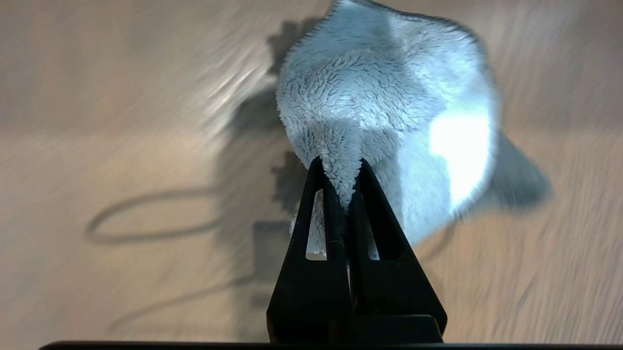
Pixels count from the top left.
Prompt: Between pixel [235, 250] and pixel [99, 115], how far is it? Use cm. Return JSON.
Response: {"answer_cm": 12.6}

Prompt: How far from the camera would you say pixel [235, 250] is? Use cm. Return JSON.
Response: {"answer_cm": 23.3}

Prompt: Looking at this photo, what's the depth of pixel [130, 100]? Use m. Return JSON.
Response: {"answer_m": 0.196}

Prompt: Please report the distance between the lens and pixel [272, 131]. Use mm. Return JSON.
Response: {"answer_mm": 209}

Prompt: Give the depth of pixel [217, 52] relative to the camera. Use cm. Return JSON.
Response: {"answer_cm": 19.1}

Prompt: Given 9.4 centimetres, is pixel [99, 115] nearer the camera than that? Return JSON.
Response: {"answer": false}

